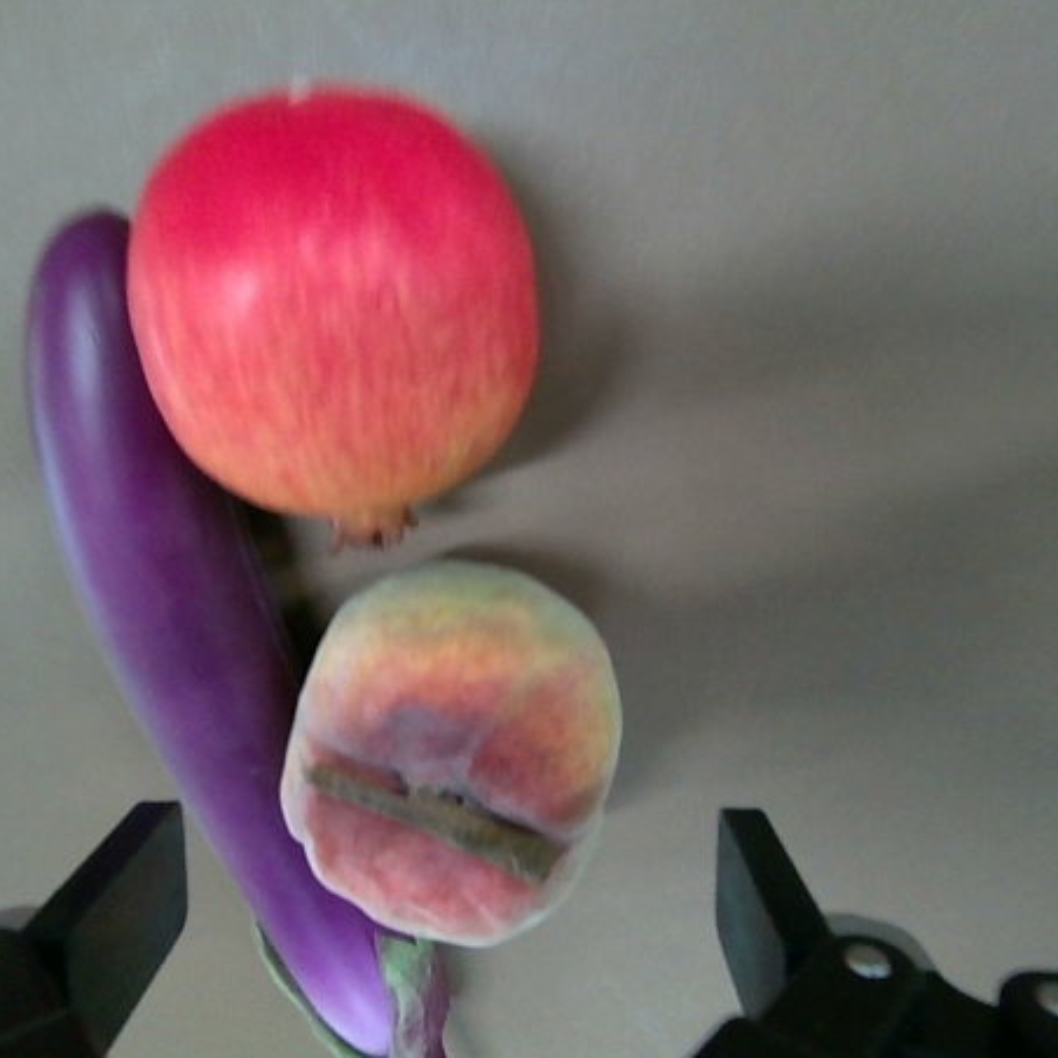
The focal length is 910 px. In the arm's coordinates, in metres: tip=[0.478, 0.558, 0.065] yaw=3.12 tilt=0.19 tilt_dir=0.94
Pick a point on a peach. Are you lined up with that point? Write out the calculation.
Peach: at (452, 747)
Going straight down, the gripper lands at: (466, 799)
Error right in the picture ≈ -0.002 m
Error up in the picture ≈ 0.011 m
Picture right, in the arm's axes = (cos(yaw), sin(yaw)) = (cos(3.12), sin(3.12)) = (-1.000, 0.022)
Picture up, in the arm's axes = (-sin(yaw), cos(yaw)) = (-0.022, -1.000)
Move = error right × picture right + error up × picture up = -0.002 × (-1.000, 0.022) + 0.011 × (-0.022, -1.000) = (0.002, -0.011) m
Target = tip + move = (0.478, 0.558) + (0.002, -0.011) = (0.480, 0.547) m
Distance to move = √(0.002² + (-0.011)²) = 0.011 m
Lined up (within 0.02 m)? 0.011 < 0.02, so yes
